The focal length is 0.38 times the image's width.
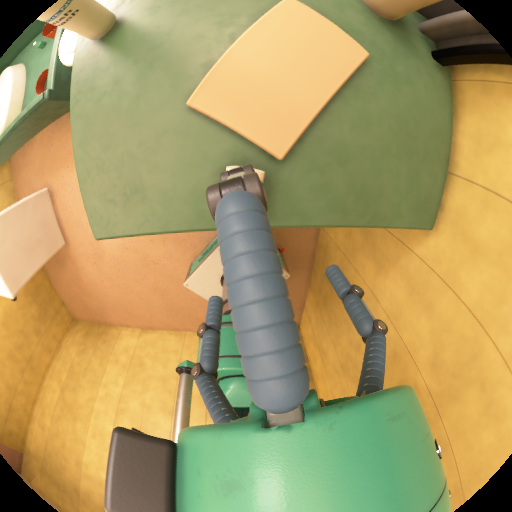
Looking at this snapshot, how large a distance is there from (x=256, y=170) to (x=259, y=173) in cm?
2.6

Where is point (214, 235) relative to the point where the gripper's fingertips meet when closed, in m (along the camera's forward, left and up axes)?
(1.238, 0.315, 0.153)

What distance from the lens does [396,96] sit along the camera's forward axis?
23.7 centimetres

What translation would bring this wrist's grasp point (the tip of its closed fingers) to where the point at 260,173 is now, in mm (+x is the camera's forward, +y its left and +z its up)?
(109, 1, 130)

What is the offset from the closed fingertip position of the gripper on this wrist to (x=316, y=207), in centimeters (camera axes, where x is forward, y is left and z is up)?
(20.1, -11.5, 10.1)

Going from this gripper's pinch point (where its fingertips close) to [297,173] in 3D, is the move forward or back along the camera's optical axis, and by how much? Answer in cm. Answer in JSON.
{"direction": "forward", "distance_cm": 16.2}

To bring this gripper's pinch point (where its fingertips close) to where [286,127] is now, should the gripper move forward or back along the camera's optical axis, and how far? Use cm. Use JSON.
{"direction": "forward", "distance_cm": 10.2}

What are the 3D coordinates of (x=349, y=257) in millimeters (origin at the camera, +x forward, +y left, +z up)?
(1013, -527, -8)

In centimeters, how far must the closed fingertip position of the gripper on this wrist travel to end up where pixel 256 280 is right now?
13.2

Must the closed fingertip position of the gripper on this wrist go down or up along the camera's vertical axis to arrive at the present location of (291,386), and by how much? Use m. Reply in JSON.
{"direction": "down", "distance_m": 0.027}

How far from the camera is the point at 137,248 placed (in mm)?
1413

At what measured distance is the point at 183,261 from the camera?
1.51 m

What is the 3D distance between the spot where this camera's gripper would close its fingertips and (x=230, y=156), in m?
0.23

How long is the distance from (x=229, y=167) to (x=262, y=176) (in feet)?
0.18

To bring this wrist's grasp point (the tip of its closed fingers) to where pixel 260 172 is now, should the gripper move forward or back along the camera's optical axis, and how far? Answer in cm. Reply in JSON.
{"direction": "forward", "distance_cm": 11.3}

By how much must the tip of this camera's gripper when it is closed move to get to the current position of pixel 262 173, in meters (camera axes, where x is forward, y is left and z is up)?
(0.114, -0.002, 0.132)

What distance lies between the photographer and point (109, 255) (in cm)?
142.1

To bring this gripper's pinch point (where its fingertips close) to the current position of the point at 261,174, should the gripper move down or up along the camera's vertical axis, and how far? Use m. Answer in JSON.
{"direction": "up", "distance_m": 0.130}

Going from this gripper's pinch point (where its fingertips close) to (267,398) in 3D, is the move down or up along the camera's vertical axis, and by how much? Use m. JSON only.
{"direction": "down", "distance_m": 0.030}
